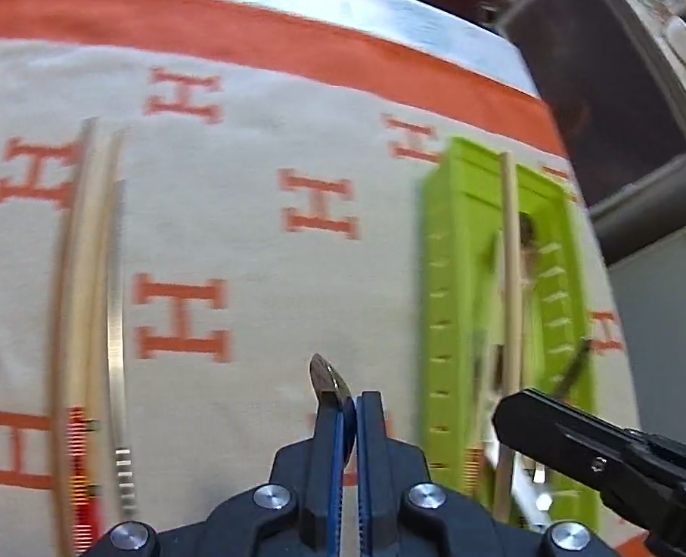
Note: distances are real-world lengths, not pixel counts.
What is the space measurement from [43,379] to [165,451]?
6.8cm

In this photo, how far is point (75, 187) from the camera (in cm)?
22.2

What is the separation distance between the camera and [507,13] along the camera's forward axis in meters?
0.95

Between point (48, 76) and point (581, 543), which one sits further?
point (48, 76)

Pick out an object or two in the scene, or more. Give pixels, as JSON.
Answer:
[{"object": "small metal spoon", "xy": [323, 382]}]

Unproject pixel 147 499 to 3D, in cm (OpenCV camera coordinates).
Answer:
(-9.1, 10.2, 18.5)

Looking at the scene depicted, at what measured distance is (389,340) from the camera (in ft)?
0.90

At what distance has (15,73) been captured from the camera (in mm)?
225

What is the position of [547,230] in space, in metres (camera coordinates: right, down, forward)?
(0.162, -0.038, 0.346)

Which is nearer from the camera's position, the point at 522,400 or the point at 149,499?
the point at 522,400

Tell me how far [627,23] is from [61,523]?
1.00m

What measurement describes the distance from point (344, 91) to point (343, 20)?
10.2cm

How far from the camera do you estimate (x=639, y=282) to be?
0.68 metres

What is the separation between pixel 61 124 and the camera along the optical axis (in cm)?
23.0

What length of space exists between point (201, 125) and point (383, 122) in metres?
0.14

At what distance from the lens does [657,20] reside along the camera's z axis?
690mm

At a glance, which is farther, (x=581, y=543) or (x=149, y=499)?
(x=149, y=499)

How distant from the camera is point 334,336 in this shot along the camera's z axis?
25.9 cm
